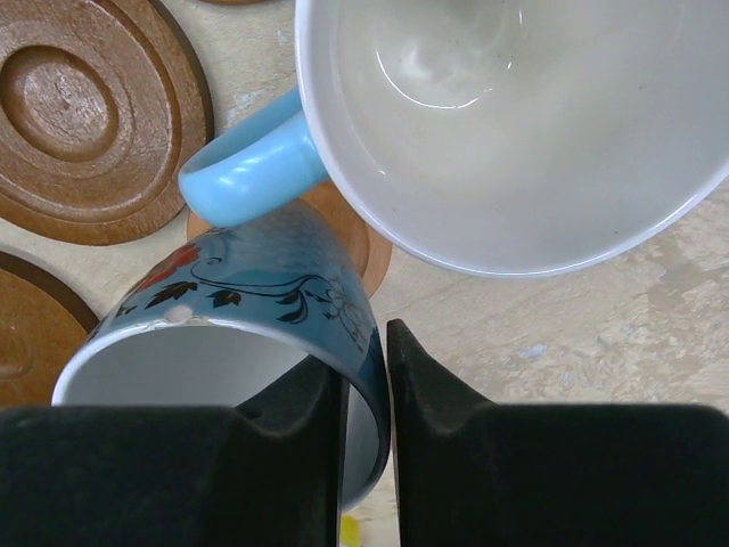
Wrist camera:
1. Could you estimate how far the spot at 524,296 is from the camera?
I'd say 22.5 centimeters.
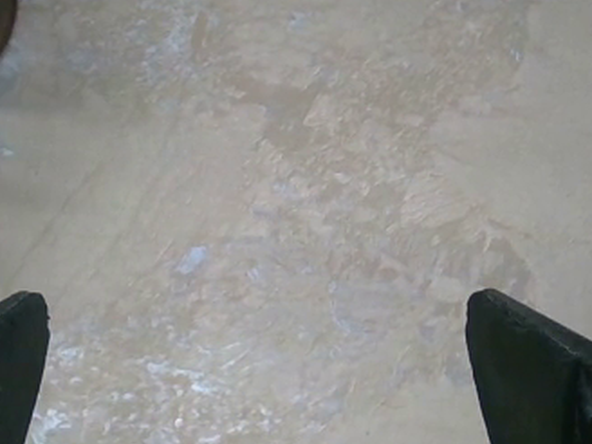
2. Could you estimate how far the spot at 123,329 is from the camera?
I'd say 32.1 centimeters.
